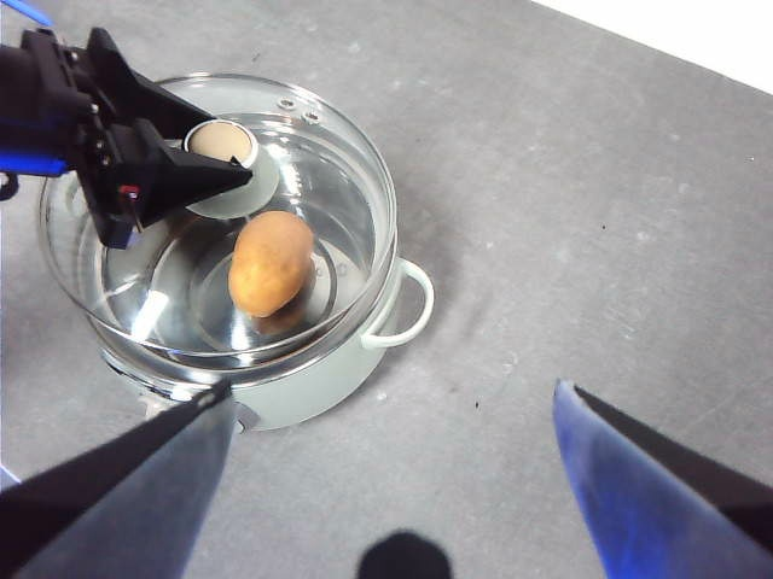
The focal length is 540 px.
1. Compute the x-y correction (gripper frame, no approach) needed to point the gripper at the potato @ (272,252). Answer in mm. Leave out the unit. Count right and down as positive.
-97, 57
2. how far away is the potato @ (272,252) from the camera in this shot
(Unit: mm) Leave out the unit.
428
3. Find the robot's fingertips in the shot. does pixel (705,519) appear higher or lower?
lower
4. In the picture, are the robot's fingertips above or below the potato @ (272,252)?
below
